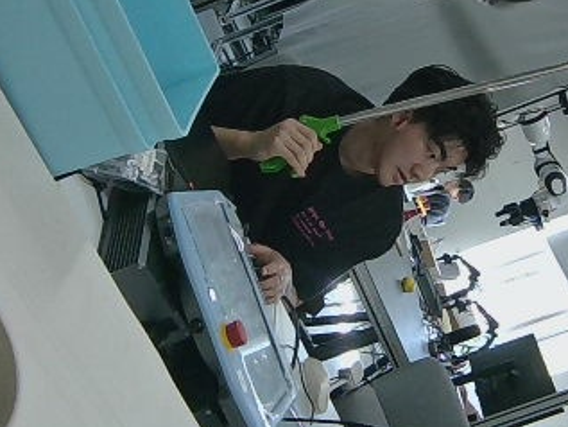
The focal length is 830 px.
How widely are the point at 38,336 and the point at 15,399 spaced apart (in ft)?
0.80

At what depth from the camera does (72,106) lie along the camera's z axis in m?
0.70

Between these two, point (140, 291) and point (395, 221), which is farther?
point (395, 221)

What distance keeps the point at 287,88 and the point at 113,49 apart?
1.12 m

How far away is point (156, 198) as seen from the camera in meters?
0.99

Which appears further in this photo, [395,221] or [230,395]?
[395,221]

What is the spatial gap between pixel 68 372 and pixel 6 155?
0.571 ft

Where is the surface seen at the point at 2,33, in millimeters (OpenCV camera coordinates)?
(-225, -145, 677)

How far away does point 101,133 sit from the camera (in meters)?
0.71

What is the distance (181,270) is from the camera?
944 mm

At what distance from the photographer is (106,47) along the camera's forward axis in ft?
2.22

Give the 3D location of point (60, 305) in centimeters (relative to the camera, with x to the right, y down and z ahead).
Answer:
(-17.3, 7.0, 67.2)

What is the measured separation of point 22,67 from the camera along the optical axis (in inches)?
27.10

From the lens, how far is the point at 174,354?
0.96 metres

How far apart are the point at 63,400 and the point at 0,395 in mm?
244

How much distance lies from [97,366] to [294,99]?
115.0 cm

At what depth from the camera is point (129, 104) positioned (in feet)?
2.28

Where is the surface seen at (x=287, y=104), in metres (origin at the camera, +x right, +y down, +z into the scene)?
(0.008, -0.232, 1.769)

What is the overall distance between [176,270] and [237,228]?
0.20m

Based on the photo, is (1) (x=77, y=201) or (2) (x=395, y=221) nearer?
(1) (x=77, y=201)

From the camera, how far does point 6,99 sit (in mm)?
697
